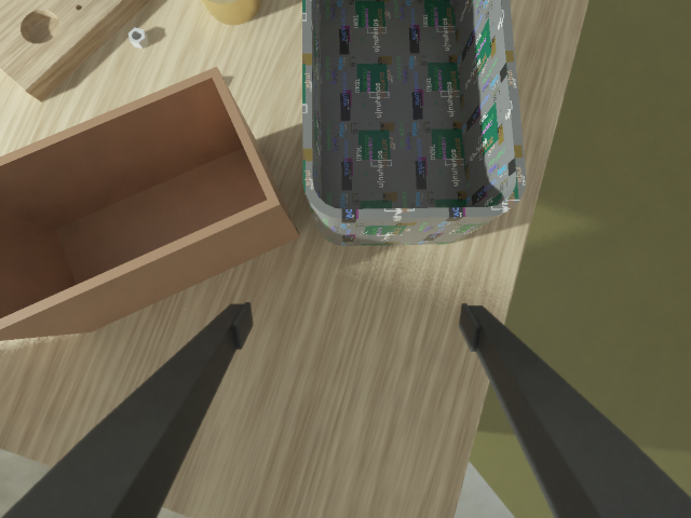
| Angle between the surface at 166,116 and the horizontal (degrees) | 90 |
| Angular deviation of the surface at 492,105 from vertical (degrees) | 0 |
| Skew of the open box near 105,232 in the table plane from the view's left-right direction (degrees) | 25 |
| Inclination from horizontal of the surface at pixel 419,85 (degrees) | 0 |
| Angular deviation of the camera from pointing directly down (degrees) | 8 |
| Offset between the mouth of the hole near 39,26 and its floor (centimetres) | 0.8 |
